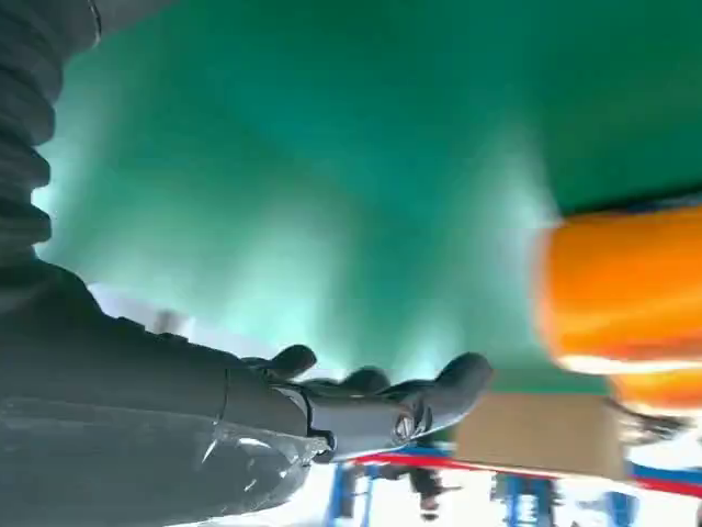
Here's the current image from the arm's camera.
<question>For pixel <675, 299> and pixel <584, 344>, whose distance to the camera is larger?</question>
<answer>Pixel <584, 344></answer>
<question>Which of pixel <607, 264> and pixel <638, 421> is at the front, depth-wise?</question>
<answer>Pixel <607, 264></answer>
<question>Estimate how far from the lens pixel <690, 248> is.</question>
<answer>0.193 meters</answer>
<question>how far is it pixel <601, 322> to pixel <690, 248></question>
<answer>0.048 meters</answer>
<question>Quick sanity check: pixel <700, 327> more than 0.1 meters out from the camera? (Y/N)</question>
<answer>Y</answer>
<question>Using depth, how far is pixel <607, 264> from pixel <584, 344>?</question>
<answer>0.042 meters</answer>
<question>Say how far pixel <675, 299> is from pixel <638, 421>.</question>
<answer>0.572 meters</answer>
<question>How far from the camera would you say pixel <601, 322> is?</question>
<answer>0.215 meters</answer>
